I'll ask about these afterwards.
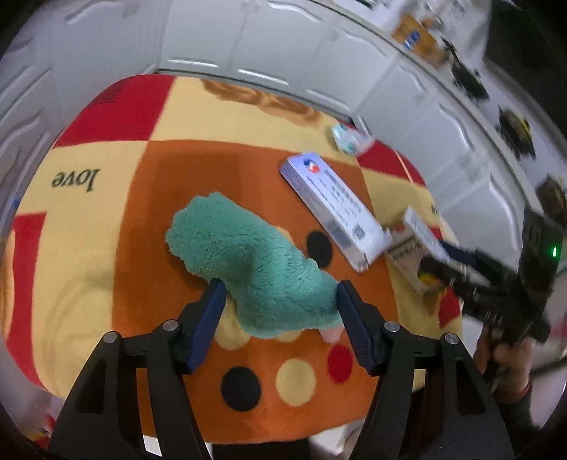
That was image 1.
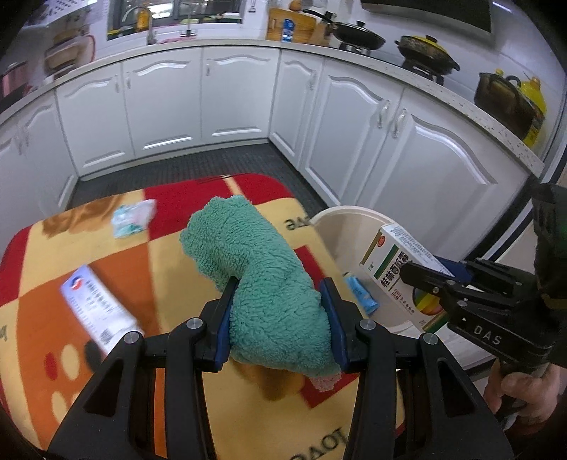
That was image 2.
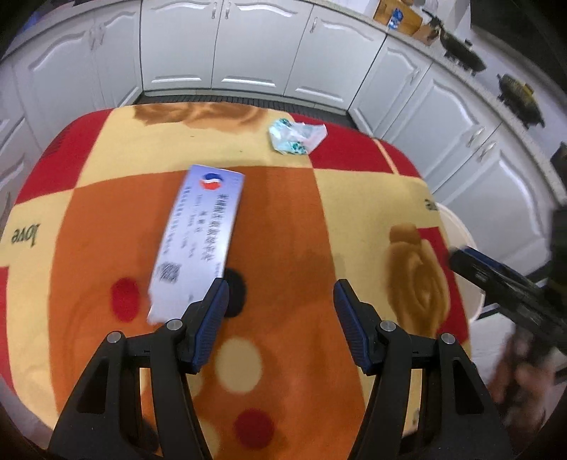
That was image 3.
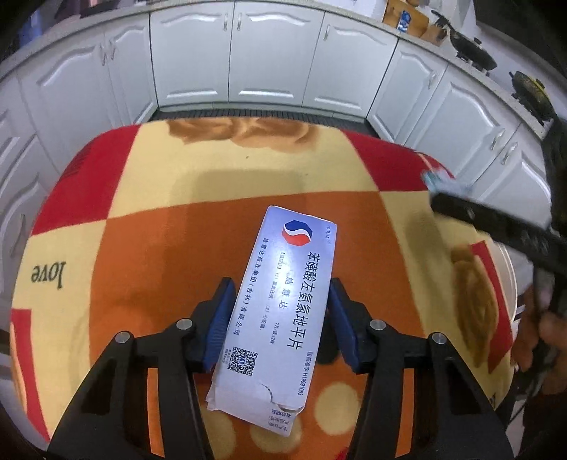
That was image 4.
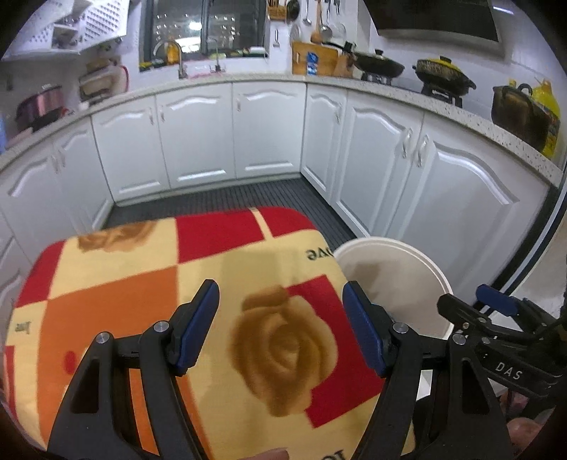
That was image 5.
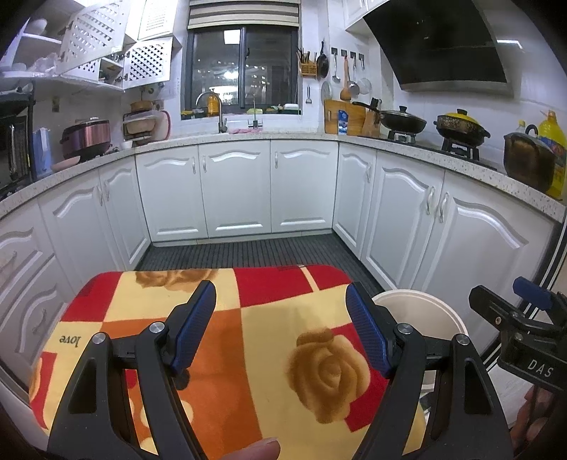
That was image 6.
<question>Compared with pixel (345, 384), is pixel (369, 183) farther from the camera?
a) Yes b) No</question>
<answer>a</answer>
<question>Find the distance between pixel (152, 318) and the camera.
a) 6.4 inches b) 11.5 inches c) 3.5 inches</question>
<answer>b</answer>
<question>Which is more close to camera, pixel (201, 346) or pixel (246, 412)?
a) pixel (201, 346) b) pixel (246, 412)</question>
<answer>b</answer>
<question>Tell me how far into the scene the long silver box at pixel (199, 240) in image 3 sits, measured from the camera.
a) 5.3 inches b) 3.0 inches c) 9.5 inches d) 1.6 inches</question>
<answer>a</answer>
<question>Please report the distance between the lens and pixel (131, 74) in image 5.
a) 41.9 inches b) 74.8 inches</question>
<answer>a</answer>
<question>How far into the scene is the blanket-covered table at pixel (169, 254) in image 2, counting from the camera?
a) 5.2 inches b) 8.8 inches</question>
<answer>b</answer>
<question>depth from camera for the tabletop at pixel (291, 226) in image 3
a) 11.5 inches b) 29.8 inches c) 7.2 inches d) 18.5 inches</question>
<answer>c</answer>
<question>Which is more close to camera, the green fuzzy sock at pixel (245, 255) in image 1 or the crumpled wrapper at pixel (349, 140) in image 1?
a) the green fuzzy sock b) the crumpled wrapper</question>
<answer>a</answer>
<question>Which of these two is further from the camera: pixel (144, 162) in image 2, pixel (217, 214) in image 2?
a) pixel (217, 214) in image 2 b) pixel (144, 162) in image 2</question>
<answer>b</answer>
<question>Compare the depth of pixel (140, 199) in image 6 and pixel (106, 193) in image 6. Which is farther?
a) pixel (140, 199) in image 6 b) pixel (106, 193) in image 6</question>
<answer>a</answer>
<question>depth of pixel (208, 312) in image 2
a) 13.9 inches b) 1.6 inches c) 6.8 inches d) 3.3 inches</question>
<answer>d</answer>
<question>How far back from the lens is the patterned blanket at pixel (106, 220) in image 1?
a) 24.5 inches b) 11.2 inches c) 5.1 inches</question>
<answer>c</answer>
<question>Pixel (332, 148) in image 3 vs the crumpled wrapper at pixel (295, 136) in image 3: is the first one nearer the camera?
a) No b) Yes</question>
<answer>a</answer>
